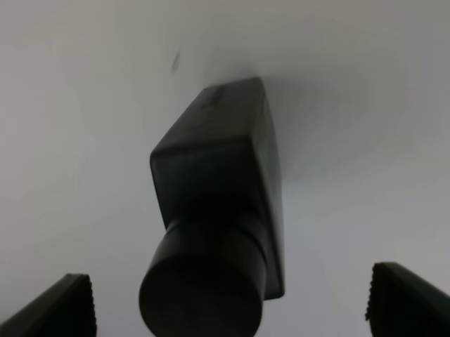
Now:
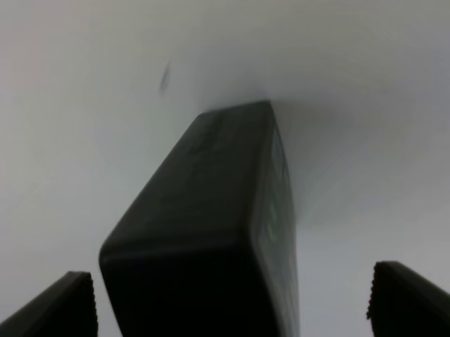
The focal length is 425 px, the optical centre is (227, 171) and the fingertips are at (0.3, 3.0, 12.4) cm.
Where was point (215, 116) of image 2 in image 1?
[218, 87]
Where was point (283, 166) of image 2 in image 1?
[272, 127]
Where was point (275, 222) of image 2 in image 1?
[268, 152]
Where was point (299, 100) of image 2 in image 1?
[285, 77]
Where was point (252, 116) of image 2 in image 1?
[248, 87]
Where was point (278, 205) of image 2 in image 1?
[272, 147]
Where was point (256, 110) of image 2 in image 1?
[250, 83]
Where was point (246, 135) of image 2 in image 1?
[245, 96]
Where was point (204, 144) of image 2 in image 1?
[213, 102]
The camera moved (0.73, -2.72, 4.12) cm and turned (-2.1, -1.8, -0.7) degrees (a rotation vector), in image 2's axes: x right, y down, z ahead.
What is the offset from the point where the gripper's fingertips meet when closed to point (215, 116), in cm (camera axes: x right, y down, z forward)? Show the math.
Same point in image 1: (218, 87)
Lens distortion: small
Corrected for the turn = (218, 87) rotated by (2.1, 1.8, 0.7) degrees = (232, 71)
Disparity in y = 71 - 116 = -45 px
Pixels from centre = 71 - 171 = -100 px
Depth = (focal length · move down - pixels from centre · move ahead) / disparity = (425 · (-2.72) - (-100) · 4.12) / (-45) = (-1156 - (-412)) / (-45) = -744 / (-45) = 16.5 cm
Right of the camera = (x - centre x) · depth / focal length = (215 - 227) · 16.5 / 425 = -0.5 cm
Down from the camera = (y - centre y) · depth / focal length = (116 - 171) · 16.5 / 425 = -2.1 cm
Offset = (right, down, depth) - fingertips = (-0.5, -2.1, 16.5) - (0.3, 3.0, 12.4) = (-0.8, -5.1, 4.1) cm
Between the fingers? no
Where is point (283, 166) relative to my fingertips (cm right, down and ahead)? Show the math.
Same point in image 1: (272, 127)
Lens distortion: small
Corrected for the turn = (272, 127) rotated by (2.1, 1.8, 0.7) degrees = (286, 112)
Disparity in y = 112 - 166 = -54 px
Pixels from centre = 112 - 171 = -59 px
Depth = (focal length · move down - pixels from centre · move ahead) / disparity = (425 · (-2.72) - (-59) · 4.12) / (-54) = (-1156 - (-243.08)) / (-54) = -912.92 / (-54) = 16.9 cm
Right of the camera = (x - centre x) · depth / focal length = (283 - 227) · 16.9 / 425 = 2.2 cm
Down from the camera = (y - centre y) · depth / focal length = (166 - 171) · 16.9 / 425 = -0.2 cm
Offset = (right, down, depth) - fingertips = (2.2, -0.2, 16.9) - (0.3, 3.0, 12.4) = (1.9, -3.2, 4.5) cm
Between the fingers? no
